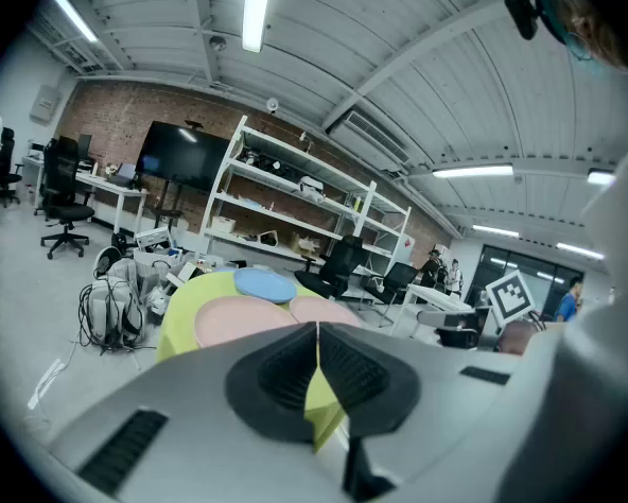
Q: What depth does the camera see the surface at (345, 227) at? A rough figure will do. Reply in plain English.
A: Its depth is about 10 feet.
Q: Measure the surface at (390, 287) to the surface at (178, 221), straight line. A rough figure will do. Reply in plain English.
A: Close to 11 feet.
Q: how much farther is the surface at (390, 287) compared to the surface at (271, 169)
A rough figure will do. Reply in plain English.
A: About 2 feet.
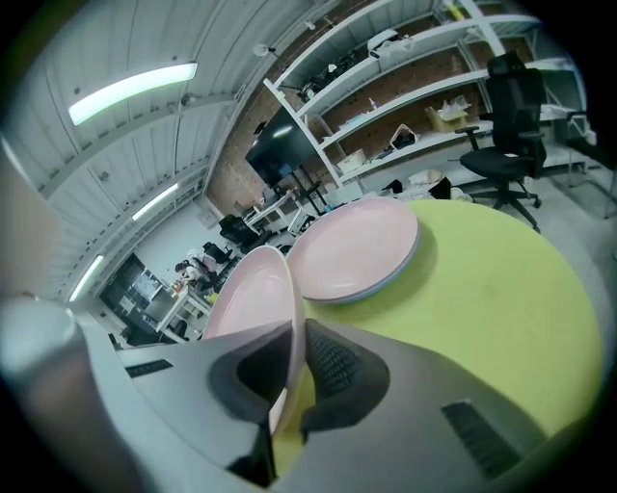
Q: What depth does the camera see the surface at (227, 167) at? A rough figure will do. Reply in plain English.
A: Its depth is about 10 feet.
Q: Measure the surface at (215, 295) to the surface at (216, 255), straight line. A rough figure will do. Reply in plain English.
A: Close to 7 feet.
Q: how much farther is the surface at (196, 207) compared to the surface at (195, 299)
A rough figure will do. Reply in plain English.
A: About 7 feet.
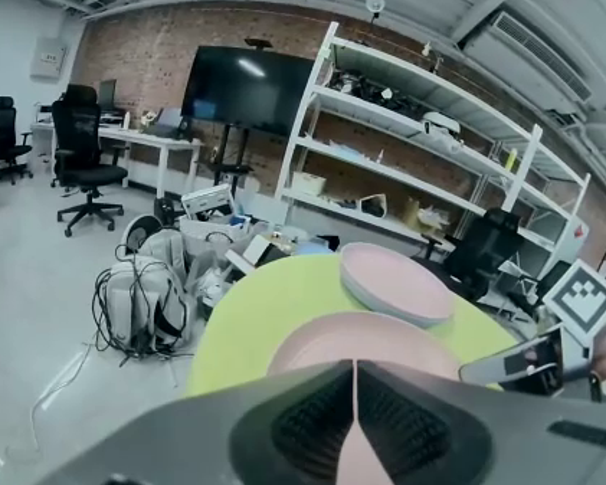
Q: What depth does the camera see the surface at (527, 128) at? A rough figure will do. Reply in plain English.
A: Its depth is about 5 feet.
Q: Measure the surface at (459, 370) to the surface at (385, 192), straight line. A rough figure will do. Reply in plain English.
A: Close to 7 feet.
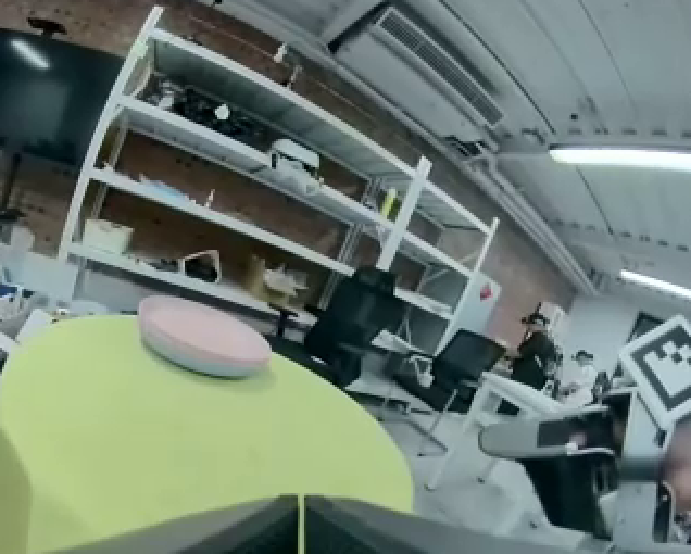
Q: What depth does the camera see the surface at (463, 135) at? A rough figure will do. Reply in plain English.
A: Its depth is about 10 feet.
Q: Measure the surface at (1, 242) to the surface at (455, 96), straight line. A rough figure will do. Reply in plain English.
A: Close to 12 feet.
